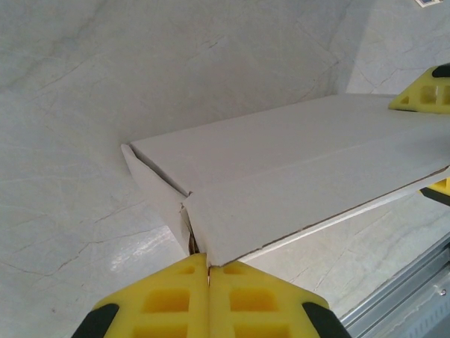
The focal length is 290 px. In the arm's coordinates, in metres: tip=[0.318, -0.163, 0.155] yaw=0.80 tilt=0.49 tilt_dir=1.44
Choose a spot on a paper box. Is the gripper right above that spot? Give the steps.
Paper box: pixel (286, 175)
Where the gripper would land: (138, 186)
Gap right in the picture ≈ 0.039 m
Gap up in the picture ≈ 0.025 m
Picture right, in the arm's axes = (cos(yaw), sin(yaw)) = (cos(0.80), sin(0.80)) = (0.697, 0.717)
Picture up, in the arm's axes = (-sin(yaw), cos(yaw)) = (-0.717, 0.697)
Move = gap right × picture right + gap up × picture up = 0.039 × (0.697, 0.717) + 0.025 × (-0.717, 0.697) = (0.009, 0.045) m
New position = tip + move = (0.318, -0.163) + (0.009, 0.045) = (0.327, -0.118) m
Length of the move = √(0.009² + 0.045²) = 0.046 m
Lined up (within 0.02 m)? 0.046 ≥ 0.02, so no
